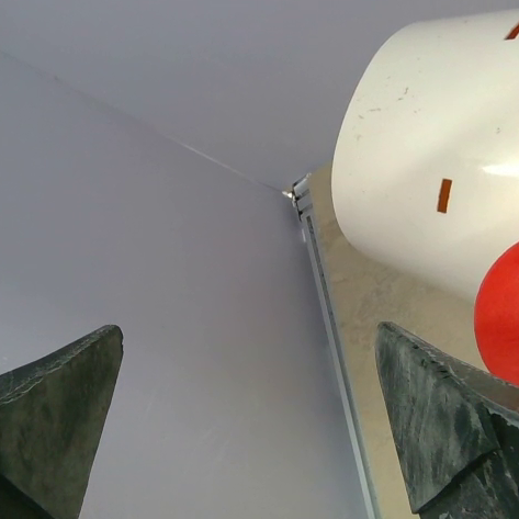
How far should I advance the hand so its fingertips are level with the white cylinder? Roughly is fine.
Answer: Approximately 158 millimeters
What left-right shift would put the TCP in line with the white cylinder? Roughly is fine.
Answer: Right 138 millimeters
